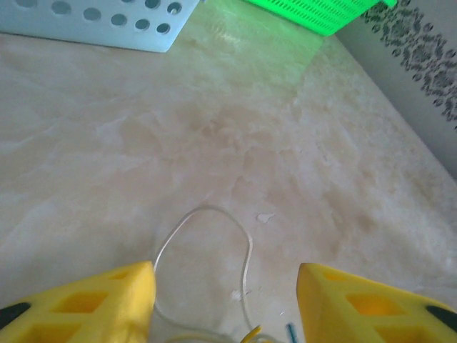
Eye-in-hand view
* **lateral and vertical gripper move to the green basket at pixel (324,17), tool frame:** 138 millimetres to the right, then 98 millimetres up
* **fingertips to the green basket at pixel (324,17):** 415 millimetres
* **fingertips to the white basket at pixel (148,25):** 153 millimetres
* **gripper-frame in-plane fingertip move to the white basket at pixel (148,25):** 48 millimetres to the left, then 79 millimetres up
